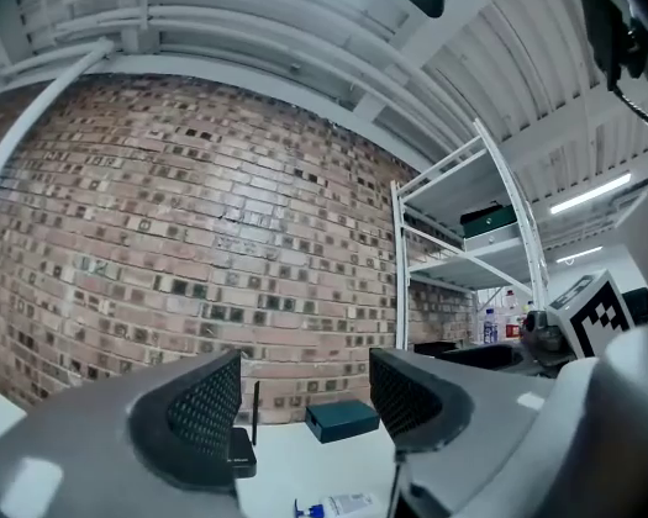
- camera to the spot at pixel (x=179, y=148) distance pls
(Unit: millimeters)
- about 580 millimeters
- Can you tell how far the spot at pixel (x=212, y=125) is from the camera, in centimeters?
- about 67.1 centimeters
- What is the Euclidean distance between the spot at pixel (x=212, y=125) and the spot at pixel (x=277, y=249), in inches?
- about 26.7 inches
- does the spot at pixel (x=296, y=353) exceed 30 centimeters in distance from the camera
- yes
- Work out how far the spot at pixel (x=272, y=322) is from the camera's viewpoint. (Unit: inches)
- about 24.1 inches
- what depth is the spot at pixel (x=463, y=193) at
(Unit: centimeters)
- about 88.4 centimeters
